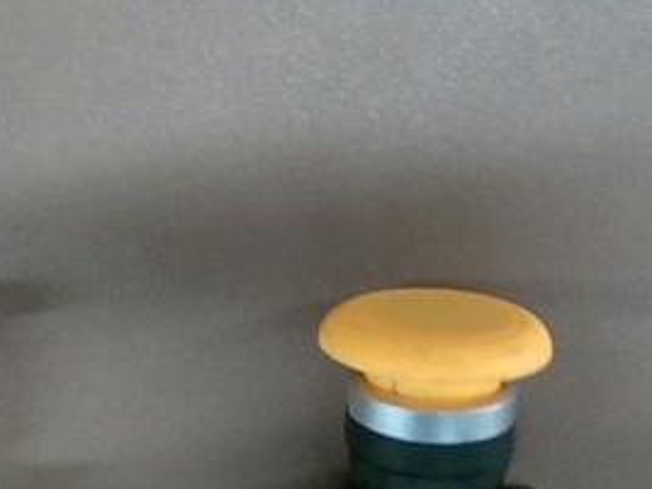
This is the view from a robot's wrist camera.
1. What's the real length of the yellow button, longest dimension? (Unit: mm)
40
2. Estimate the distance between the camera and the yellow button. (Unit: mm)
157
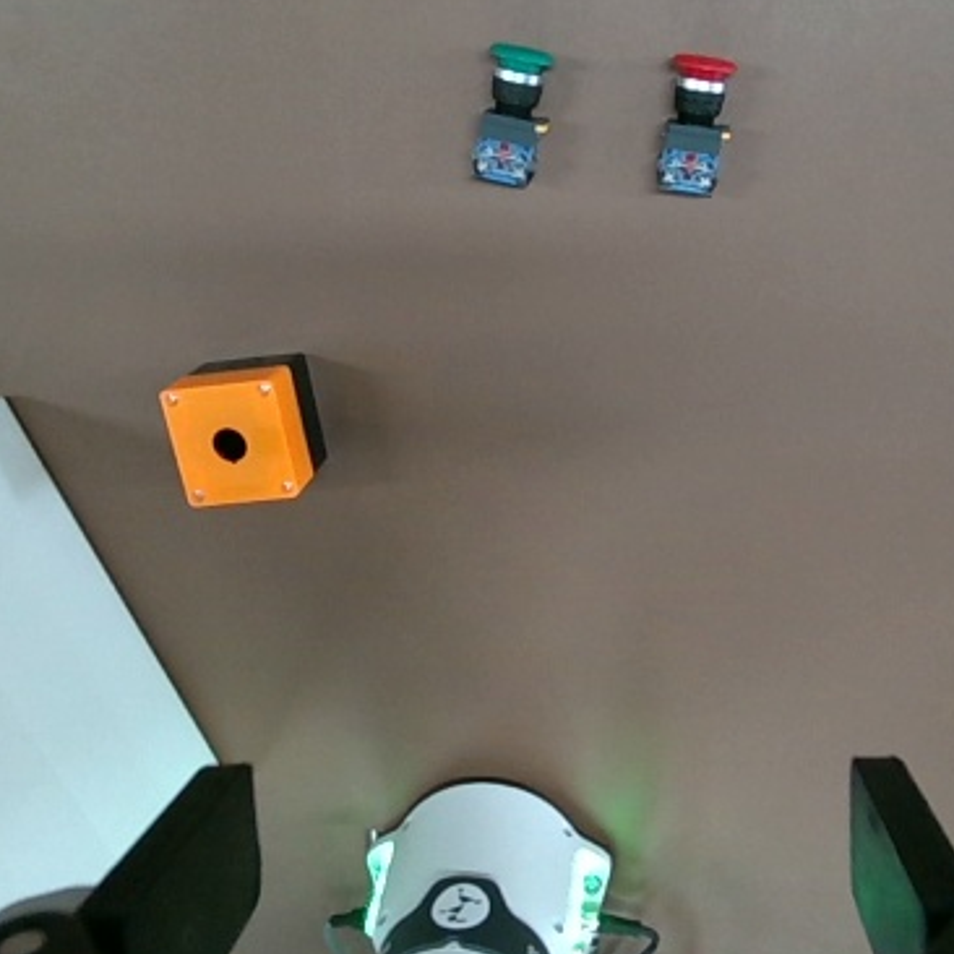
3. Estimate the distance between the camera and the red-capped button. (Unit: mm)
581
